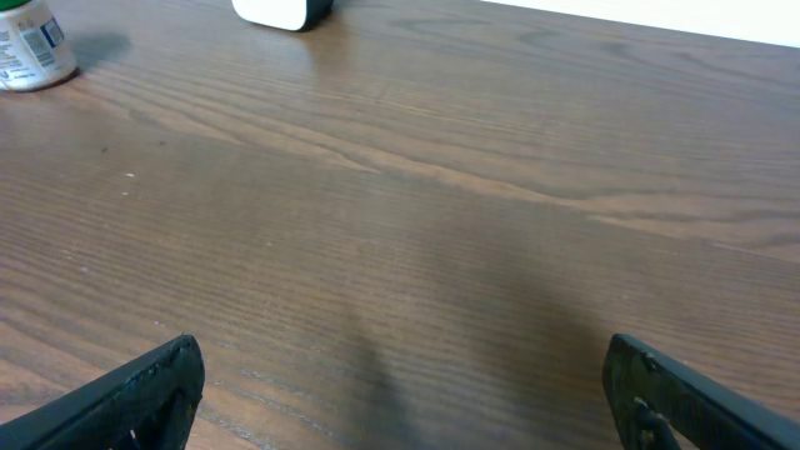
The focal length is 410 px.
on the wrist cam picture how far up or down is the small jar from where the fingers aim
up: 0.058 m
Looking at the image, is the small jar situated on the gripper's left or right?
left
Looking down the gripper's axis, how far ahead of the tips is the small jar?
about 0.280 m
